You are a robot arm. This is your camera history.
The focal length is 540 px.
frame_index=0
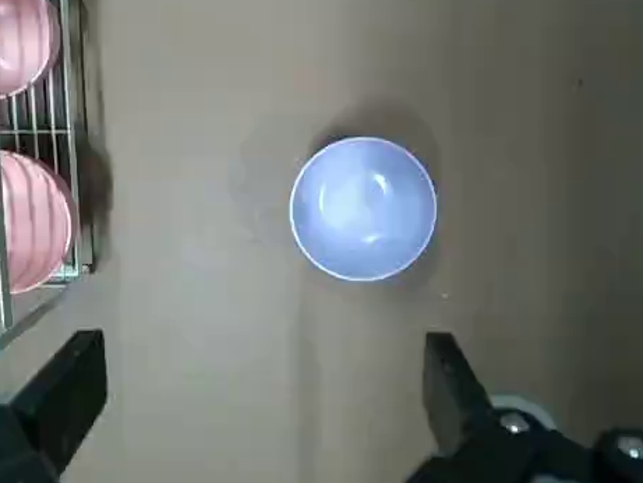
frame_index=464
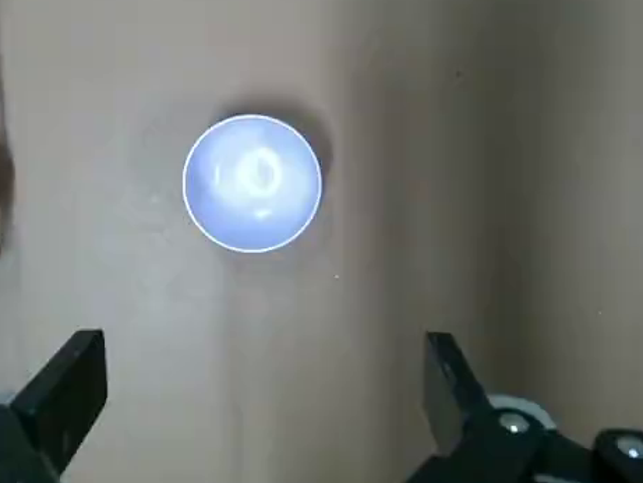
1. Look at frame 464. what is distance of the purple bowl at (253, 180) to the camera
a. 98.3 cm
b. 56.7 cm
b. 56.7 cm
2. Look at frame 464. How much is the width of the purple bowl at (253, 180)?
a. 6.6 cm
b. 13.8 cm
b. 13.8 cm
